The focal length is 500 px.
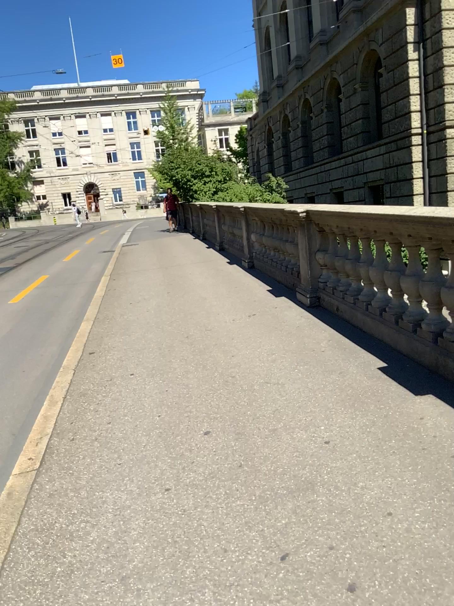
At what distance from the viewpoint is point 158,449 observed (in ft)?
9.39

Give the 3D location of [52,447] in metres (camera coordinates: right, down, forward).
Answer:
(-1.06, 0.88, 3.03)

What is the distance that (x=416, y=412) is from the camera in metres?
2.84

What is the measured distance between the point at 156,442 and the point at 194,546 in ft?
3.14

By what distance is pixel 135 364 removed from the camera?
4.35 m

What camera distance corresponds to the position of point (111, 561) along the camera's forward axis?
2025mm

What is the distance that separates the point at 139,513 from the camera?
2.31 meters

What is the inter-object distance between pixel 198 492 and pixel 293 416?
0.85 metres

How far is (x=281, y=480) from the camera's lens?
95.4 inches

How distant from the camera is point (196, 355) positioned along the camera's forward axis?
4406 millimetres

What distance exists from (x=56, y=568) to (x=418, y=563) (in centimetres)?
139

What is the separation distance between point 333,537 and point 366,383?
1.49 meters

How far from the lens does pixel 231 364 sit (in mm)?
4078

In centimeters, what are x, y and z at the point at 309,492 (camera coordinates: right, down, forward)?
(37, 87, 230)

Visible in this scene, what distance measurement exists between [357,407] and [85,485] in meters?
1.60

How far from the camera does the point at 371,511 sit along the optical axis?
211cm

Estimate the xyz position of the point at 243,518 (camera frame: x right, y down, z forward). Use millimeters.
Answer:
(68, 942, 2186)
